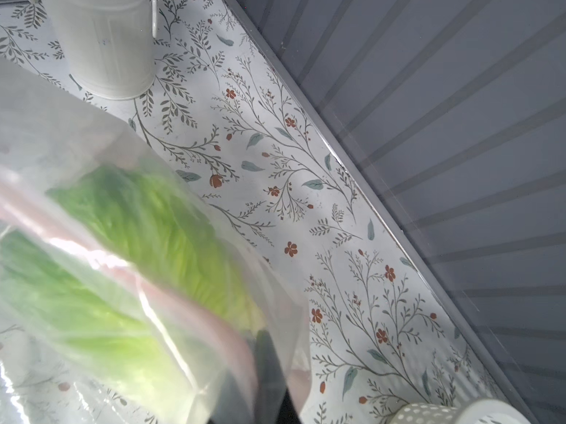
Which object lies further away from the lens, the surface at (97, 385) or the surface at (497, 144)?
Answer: the surface at (497, 144)
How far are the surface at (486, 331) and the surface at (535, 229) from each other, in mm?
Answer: 174 mm
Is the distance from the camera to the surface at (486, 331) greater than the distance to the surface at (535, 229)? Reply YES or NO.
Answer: YES
